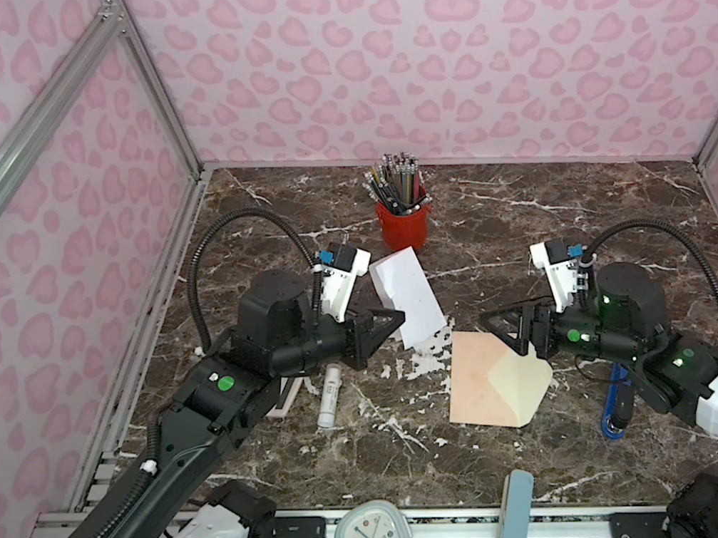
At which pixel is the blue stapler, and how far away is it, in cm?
(607, 407), 86.9 cm
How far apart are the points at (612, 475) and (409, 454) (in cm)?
30.9
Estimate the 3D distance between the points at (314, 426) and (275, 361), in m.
0.325
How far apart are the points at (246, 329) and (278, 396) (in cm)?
8.3
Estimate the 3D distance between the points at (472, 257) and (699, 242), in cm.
46.2
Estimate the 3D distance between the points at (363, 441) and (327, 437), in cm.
5.9
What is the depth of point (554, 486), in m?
0.801
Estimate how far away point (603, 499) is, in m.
0.788
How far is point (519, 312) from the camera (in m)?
0.661
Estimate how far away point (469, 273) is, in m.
1.042
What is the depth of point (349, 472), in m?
0.815
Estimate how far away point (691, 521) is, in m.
0.653
